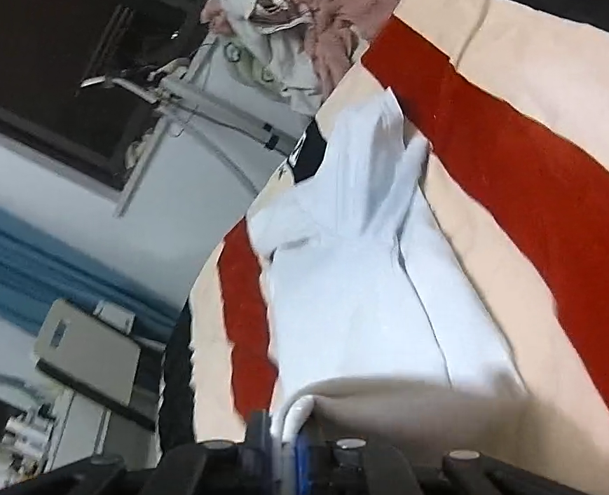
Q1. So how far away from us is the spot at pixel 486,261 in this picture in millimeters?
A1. approximately 369 millimeters

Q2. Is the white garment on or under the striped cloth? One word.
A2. On

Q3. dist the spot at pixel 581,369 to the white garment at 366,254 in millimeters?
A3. approximately 262 millimeters

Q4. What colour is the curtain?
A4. Blue

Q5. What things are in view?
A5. White garment, striped cloth, crumpled fabrics, curtain, chair, gripper

